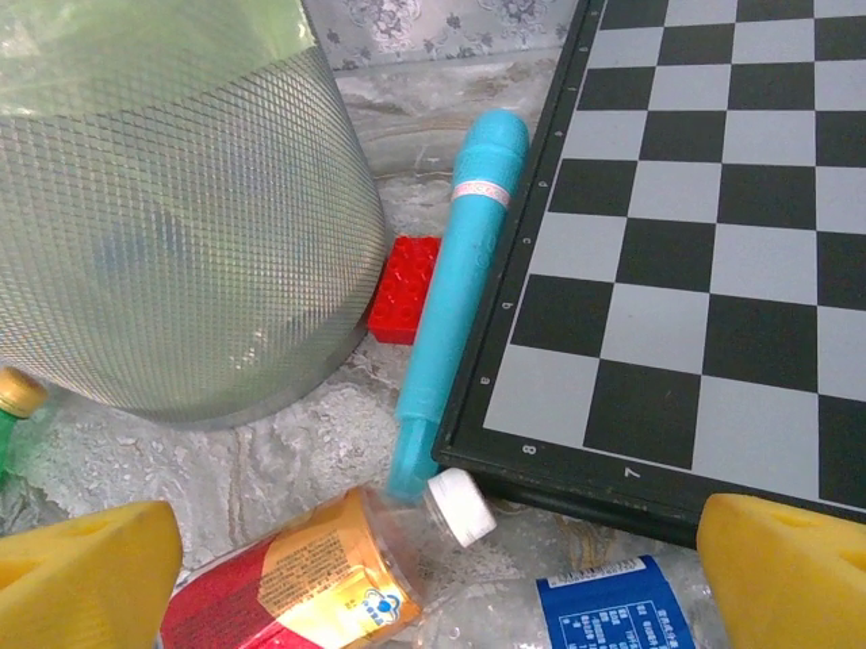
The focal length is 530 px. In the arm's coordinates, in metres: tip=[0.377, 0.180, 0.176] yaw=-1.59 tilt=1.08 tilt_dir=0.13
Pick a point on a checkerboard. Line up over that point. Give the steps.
Checkerboard: pixel (671, 348)
Spot straight below the gripper: (523, 602)
Offset right in the image ≈ 0.070 m
Offset up in the image ≈ 0.091 m
Image right, in the arm's axes = (cos(yaw), sin(yaw)) = (cos(-1.59), sin(-1.59)) = (-0.019, -1.000)
Image up, in the arm's axes = (-sin(yaw), cos(yaw)) = (1.000, -0.019)
Move = offset right × image right + offset up × image up = 0.070 × (-0.019, -1.000) + 0.091 × (1.000, -0.019) = (0.090, -0.072) m
Goal = tip + move = (0.377, 0.180) + (0.090, -0.072) = (0.467, 0.108) m
Length of the move = √(0.090² + (-0.072)²) = 0.115 m
Lined up before moving (within 0.02 m)? 0.115 ≥ 0.02, so no
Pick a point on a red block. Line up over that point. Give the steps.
Red block: pixel (398, 303)
Spot straight below the gripper: (523, 602)
Offset right in the image ≈ -0.056 m
Offset up in the image ≈ 0.154 m
Image right, in the arm's axes = (cos(yaw), sin(yaw)) = (cos(-1.59), sin(-1.59)) = (-0.019, -1.000)
Image up, in the arm's axes = (-sin(yaw), cos(yaw)) = (1.000, -0.019)
Move = offset right × image right + offset up × image up = -0.056 × (-0.019, -1.000) + 0.154 × (1.000, -0.019) = (0.155, 0.053) m
Goal = tip + move = (0.377, 0.180) + (0.155, 0.053) = (0.532, 0.233) m
Length of the move = √(0.155² + 0.053²) = 0.164 m
Lined up before moving (within 0.02 m)? 0.164 ≥ 0.02, so no
